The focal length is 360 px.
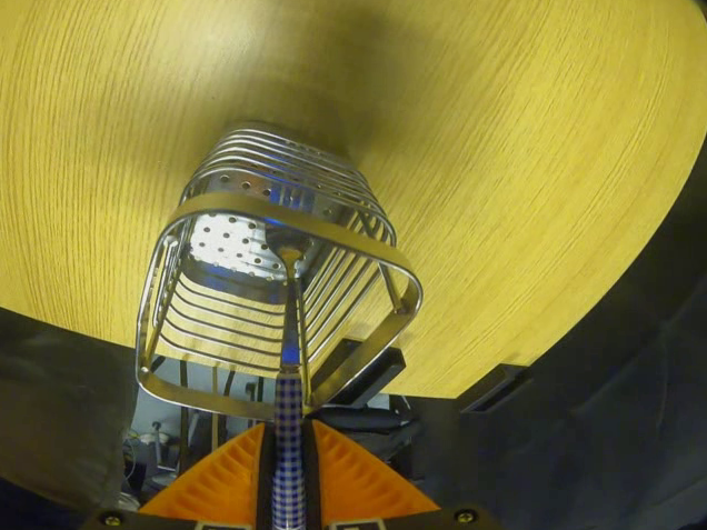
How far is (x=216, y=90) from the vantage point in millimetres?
143

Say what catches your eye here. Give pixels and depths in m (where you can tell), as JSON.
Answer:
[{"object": "wooden table", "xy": [460, 146], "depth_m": 0.182}, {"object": "wire cutlery holder", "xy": [271, 268]}, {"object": "fork", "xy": [289, 390], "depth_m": 0.128}]

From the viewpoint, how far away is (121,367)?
1.424ft

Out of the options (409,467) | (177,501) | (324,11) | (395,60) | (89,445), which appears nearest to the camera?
(177,501)

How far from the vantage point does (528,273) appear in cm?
25.4

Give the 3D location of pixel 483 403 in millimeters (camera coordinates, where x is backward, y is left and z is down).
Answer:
(-356, -148, 169)

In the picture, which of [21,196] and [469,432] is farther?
[469,432]

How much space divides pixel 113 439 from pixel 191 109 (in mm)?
487

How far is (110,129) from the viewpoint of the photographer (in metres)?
0.142

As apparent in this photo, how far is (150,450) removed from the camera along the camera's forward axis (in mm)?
1486

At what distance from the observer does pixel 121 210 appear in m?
0.172

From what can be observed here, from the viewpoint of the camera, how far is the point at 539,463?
0.601 metres

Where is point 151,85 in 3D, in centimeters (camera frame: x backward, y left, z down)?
(-13.3, 9.0, -10.1)

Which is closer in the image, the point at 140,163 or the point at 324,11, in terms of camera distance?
the point at 324,11

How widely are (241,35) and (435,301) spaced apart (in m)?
0.223

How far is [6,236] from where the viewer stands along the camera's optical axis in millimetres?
160

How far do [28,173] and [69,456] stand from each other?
36.9 cm

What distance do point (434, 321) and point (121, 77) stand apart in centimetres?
27.1
